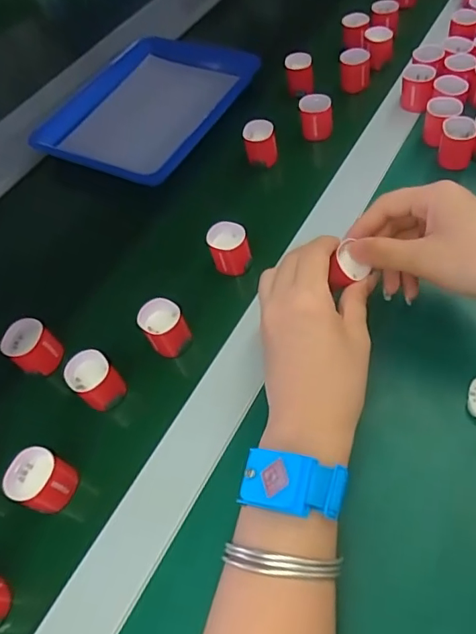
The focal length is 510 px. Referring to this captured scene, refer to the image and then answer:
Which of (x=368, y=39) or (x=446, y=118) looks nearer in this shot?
(x=446, y=118)

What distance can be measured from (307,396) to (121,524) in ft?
0.467

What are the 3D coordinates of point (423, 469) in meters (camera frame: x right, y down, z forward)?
(0.114, 0.092, 0.317)

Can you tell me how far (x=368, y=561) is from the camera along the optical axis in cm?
30.1

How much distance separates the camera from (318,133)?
19.00 inches

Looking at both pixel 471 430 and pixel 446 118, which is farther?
pixel 446 118

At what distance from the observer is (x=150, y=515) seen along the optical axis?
32.9 cm

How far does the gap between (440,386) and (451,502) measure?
2.80 inches

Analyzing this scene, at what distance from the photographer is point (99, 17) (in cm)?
109.3

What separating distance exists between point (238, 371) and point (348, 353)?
9.5 centimetres

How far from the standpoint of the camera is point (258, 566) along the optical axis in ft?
0.823

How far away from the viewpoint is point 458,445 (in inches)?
12.54

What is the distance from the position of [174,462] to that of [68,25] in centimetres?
107.2

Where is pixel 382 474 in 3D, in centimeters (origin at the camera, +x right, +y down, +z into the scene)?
(9.0, 9.6, 32.1)

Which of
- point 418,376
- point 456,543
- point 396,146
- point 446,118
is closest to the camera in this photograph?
point 456,543

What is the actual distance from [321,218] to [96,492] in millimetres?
283

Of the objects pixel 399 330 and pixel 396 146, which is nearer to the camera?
pixel 399 330

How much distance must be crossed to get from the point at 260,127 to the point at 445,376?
0.926 ft

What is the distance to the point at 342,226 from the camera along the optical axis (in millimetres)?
456

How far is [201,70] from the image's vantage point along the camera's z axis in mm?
586

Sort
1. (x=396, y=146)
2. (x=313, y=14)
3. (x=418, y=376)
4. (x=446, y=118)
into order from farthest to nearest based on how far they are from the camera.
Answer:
(x=313, y=14) → (x=396, y=146) → (x=446, y=118) → (x=418, y=376)

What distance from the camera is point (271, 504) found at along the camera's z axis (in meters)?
0.253

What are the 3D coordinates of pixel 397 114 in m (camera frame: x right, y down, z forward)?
(0.158, -0.200, 0.478)
